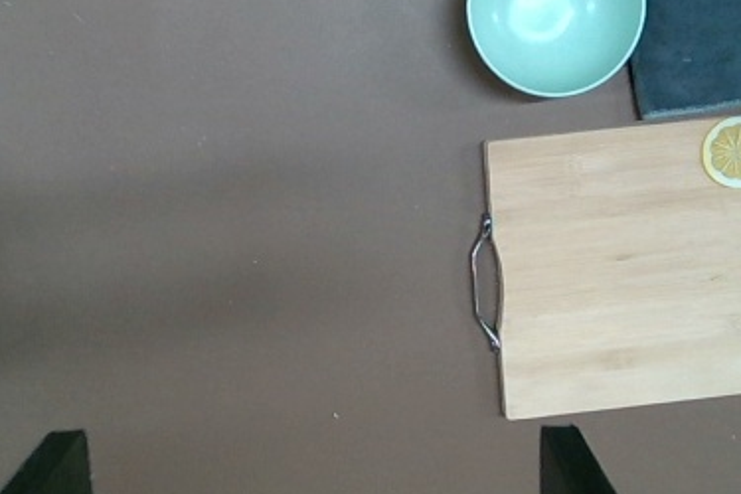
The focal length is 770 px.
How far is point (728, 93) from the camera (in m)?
0.621
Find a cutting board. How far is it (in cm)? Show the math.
Position in the image: (637, 265)
Edges: (676, 124), (700, 397)
Size in pixels = sqrt((700 - 676)^2 + (397 - 124)^2) = 274 px
Actual size ≈ 23.4 cm
Distance = focal length * actual size / size in pixels = 770 * 23.4 / 274 = 65.8 cm
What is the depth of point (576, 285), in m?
0.628
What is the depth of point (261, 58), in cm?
60.5
